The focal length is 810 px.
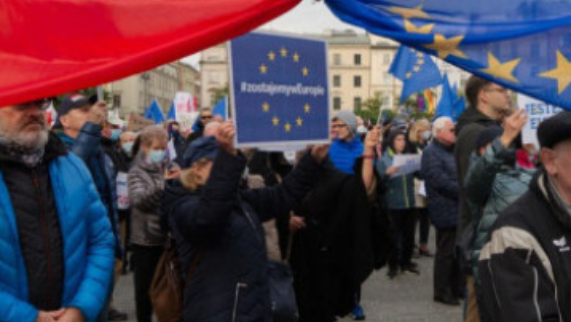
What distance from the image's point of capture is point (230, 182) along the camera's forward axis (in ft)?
12.1

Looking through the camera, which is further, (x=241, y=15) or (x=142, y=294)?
(x=142, y=294)

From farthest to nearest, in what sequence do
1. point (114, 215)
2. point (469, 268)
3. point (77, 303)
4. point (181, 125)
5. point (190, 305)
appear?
point (181, 125)
point (114, 215)
point (469, 268)
point (190, 305)
point (77, 303)

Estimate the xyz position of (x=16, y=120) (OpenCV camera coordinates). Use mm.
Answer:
(-1027, -153, 3131)

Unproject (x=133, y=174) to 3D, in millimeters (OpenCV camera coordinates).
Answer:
(-1470, 136, 7841)

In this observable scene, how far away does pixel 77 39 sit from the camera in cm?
273

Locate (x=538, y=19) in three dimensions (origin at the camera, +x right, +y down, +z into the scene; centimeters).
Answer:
(79, -44, 254)

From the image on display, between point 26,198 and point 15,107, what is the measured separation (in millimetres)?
356

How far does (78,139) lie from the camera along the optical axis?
19.9 ft

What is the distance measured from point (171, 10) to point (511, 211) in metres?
1.30

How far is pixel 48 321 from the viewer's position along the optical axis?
121 inches

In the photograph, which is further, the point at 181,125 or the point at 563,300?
the point at 181,125

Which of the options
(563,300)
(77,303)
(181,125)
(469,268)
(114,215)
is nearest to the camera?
(563,300)

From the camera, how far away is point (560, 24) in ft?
8.24

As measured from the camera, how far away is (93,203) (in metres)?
3.47

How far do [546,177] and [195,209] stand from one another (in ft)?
5.65

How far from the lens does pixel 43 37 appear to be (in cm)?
273

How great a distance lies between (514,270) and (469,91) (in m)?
3.29

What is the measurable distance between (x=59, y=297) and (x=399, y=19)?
1.73m

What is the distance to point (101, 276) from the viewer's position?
11.1 ft

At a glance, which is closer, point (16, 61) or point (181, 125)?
point (16, 61)

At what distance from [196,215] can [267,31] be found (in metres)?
0.95

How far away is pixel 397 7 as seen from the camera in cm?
263
